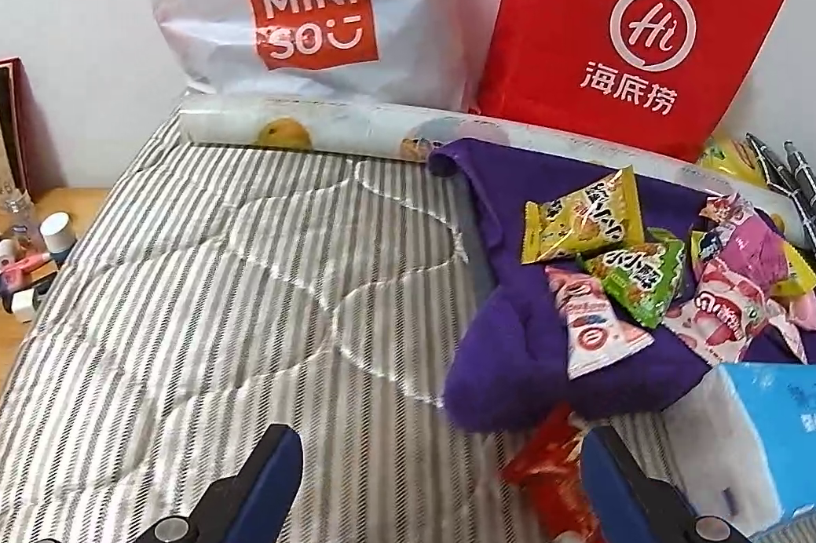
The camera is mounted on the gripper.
Tell me: the red paper bag @ (635, 15) or the purple towel, which is nearer the camera? Use a full sentence.
Of the red paper bag @ (635, 15) and the purple towel, nearest the camera position is the purple towel.

Hey, which is nearer the camera, the red snack packet @ (543, 468) or the yellow packet @ (600, 217)? Use a full sentence.
Looking at the red snack packet @ (543, 468) and the yellow packet @ (600, 217), what sits nearer the lens is the red snack packet.

Tell me the distance between the red snack packet @ (543, 468) and the purple towel @ (509, 373). In inches, please. A rough figure will do. Use a full sentence.
Going straight from the red snack packet @ (543, 468) to the purple towel @ (509, 373) covers 2 inches.

